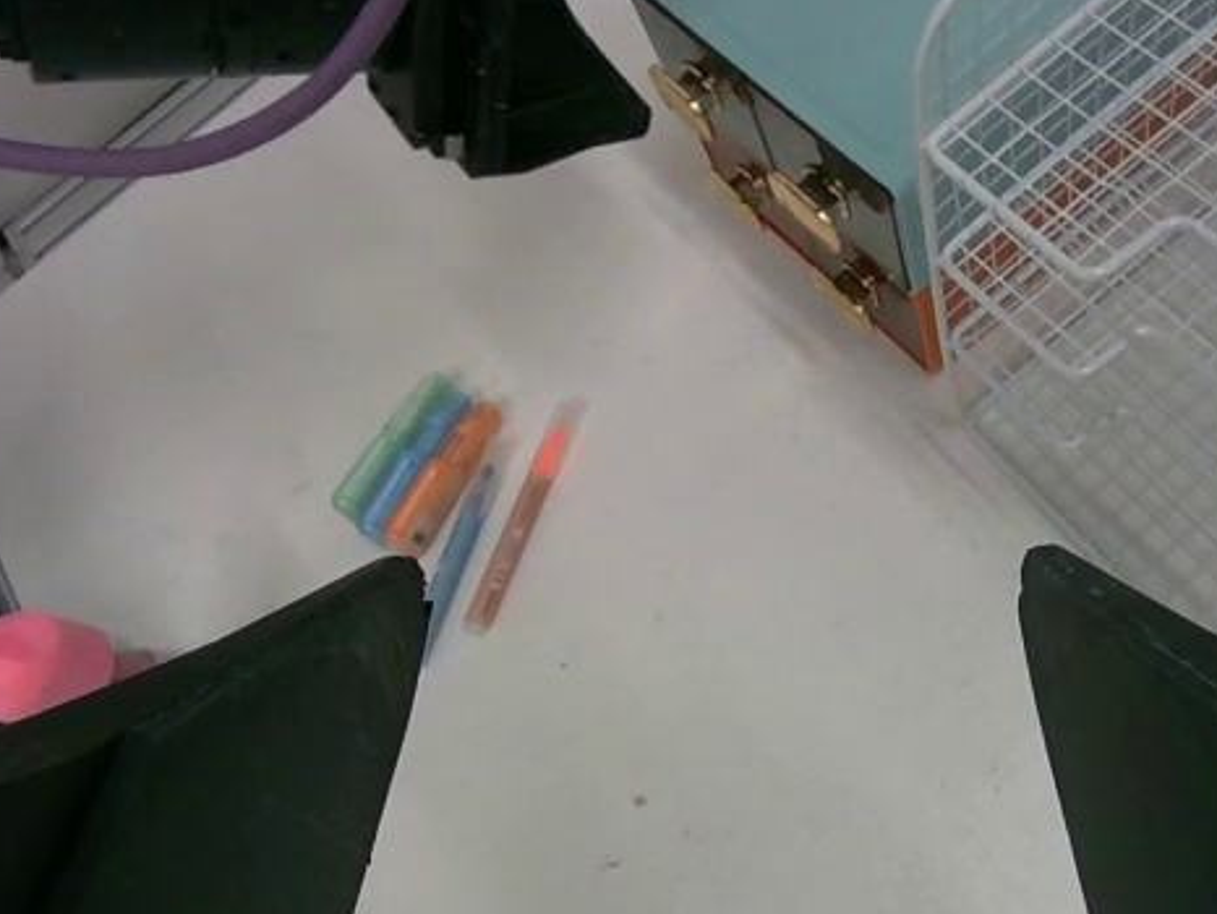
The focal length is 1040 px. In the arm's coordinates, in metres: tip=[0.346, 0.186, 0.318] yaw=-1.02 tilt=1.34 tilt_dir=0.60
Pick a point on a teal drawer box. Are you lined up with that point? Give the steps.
Teal drawer box: pixel (784, 9)
Spot straight below the gripper: (906, 810)
Error right in the image: about -0.012 m
Error up in the image: about 0.269 m
Image right, in the arm's axes = (cos(yaw), sin(yaw)) = (cos(-1.02), sin(-1.02)) = (0.523, -0.852)
Image up, in the arm's axes = (-sin(yaw), cos(yaw)) = (0.852, 0.523)
Move = error right * image right + error up * image up = -0.012 * (0.523, -0.852) + 0.269 * (0.852, 0.523) = (0.223, 0.151) m
Target = tip + move = (0.346, 0.186) + (0.223, 0.151) = (0.569, 0.337) m
Distance to move = sqrt(0.223^2 + 0.151^2) = 0.269 m
Lined up (within 0.02 m)? 0.269 >= 0.02, so no
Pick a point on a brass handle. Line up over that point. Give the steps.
Brass handle: pixel (690, 92)
Spot straight below the gripper: (906, 810)
Error right in the image: about -0.056 m
Error up in the image: about 0.262 m
Image right, in the arm's axes = (cos(yaw), sin(yaw)) = (cos(-1.02), sin(-1.02)) = (0.523, -0.852)
Image up, in the arm's axes = (-sin(yaw), cos(yaw)) = (0.852, 0.523)
Move = error right * image right + error up * image up = -0.056 * (0.523, -0.852) + 0.262 * (0.852, 0.523) = (0.194, 0.185) m
Target = tip + move = (0.346, 0.186) + (0.194, 0.185) = (0.540, 0.371) m
Distance to move = sqrt(0.194^2 + 0.185^2) = 0.268 m
Already lined up (within 0.02 m)? 0.268 >= 0.02, so no
